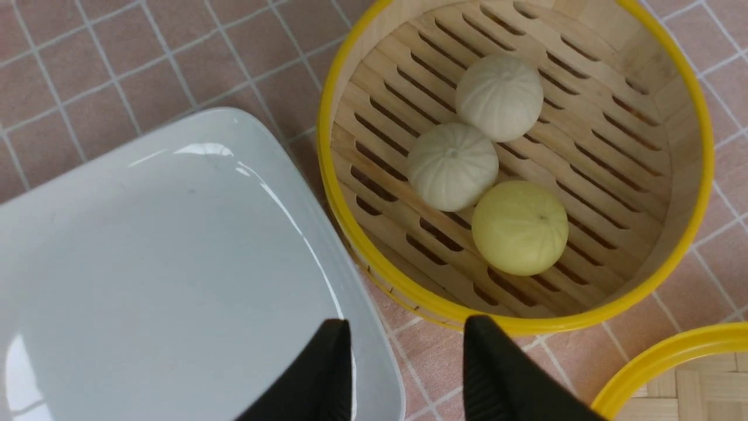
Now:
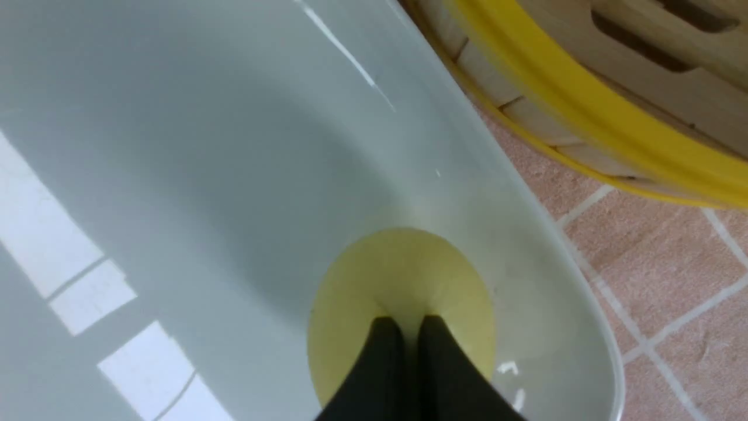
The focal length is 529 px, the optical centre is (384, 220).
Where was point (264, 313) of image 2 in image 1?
[235, 357]
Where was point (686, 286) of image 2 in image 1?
[453, 374]
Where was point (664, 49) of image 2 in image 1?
[435, 255]
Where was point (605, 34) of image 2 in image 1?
[412, 245]
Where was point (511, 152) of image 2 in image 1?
[374, 293]
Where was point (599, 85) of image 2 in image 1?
[386, 259]
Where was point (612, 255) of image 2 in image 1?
[417, 352]
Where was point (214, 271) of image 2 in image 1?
[215, 331]
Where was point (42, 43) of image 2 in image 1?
[161, 209]
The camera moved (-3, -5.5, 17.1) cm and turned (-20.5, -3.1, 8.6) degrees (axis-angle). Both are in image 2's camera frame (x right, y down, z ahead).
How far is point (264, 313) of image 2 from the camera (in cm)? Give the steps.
In image 1: (235, 357)
Lens distortion: small
Without the rotation = (235, 357) rotated by (20.5, 3.1, -8.6) degrees = (277, 182)
Parallax in y = 182 − 313 = -131 px
Pixels from centre = 182 − 220 = -38 px
Depth = (focal length × move down − pixels from centre × move ahead) ÷ parallax = (529 × (-5.5) − (-38) × 17.1) ÷ (-131) = (-2909.5 − (-649.8)) ÷ (-131) = -2259.7 ÷ (-131) = 17.2 cm
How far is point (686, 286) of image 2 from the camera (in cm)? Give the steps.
In image 1: (453, 374)
Lens distortion: small
Without the rotation = (453, 374) rotated by (20.5, 3.1, -8.6) degrees = (487, 168)
Parallax in x = 487 − 686 = -199 px
Pixels from centre = 487 − 384 = 103 px
Depth = (focal length × move right − pixels from centre × move ahead) ÷ parallax = (529 × (-3) − 103 × 17.1) ÷ (-199) = (-1587 − 1761.3) ÷ (-199) = -3348.3 ÷ (-199) = 16.8 cm
